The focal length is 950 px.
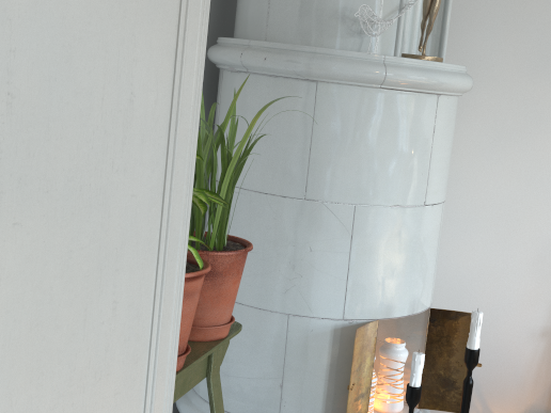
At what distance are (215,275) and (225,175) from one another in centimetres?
18

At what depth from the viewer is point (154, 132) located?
2.75 ft

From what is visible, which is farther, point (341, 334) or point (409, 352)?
point (409, 352)

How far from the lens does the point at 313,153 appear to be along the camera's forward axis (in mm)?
2486

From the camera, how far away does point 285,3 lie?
2523mm

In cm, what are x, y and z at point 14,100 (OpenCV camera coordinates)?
(-17, -7, 63)

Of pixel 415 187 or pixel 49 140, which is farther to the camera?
pixel 415 187

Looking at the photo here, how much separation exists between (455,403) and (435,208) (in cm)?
61

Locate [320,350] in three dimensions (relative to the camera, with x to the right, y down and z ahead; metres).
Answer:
(0.12, 0.39, 2.56)

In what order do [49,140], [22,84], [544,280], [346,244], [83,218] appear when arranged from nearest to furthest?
1. [22,84]
2. [49,140]
3. [83,218]
4. [346,244]
5. [544,280]

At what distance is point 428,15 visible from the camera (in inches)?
101

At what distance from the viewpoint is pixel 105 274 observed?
789 millimetres

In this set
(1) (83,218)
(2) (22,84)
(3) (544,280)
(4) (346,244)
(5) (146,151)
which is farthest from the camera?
(3) (544,280)

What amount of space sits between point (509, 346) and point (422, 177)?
89cm

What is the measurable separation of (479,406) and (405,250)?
35.9 inches

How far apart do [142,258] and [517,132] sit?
241 centimetres

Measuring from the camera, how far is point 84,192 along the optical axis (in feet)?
2.42

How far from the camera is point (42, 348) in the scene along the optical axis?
0.71 meters

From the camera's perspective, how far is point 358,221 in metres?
2.51

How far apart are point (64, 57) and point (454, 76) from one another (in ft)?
6.50

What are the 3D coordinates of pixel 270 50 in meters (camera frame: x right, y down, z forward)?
(-0.01, -0.41, 2.48)

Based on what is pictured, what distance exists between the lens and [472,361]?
245 cm
